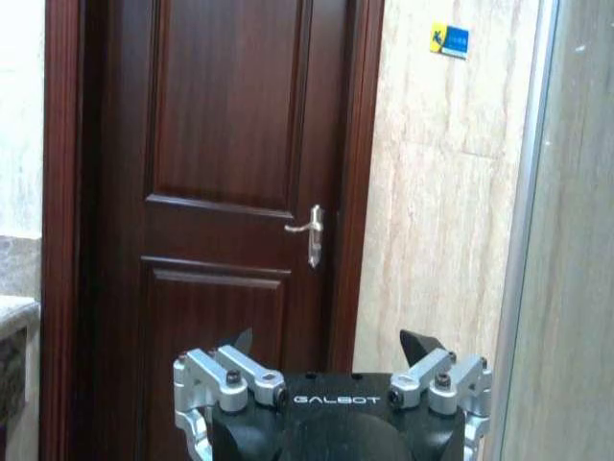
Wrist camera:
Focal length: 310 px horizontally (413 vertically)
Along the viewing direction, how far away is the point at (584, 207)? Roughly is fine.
85 centimeters

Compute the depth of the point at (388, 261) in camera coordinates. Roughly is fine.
94 centimeters

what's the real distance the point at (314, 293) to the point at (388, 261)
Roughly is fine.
25 centimeters

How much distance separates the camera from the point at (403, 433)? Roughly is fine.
12 centimeters

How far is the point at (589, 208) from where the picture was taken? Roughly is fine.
84 centimeters

